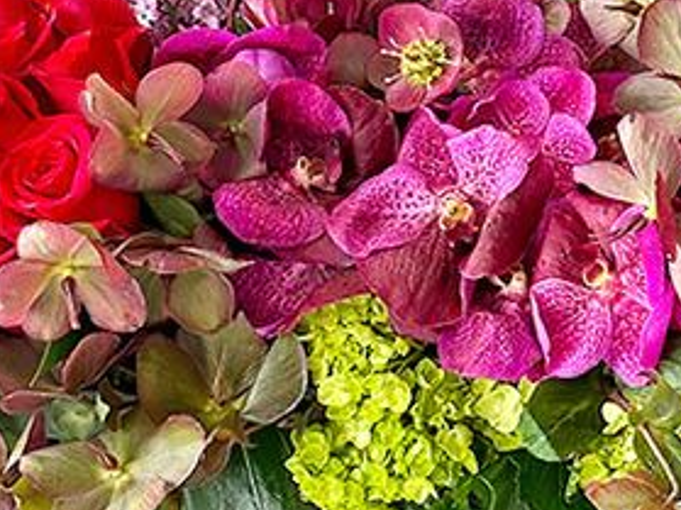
Input: Is the magenta orchid bloom near <435, 220>'s width under 0.04 m? Write 1 for yes and 0 for no.
Output: 0
Input: Could you tell me how far apart the green hydrangea near <389, 420> and the magenta orchid bloom near <435, 220> really are?
Output: ~0.08 m.
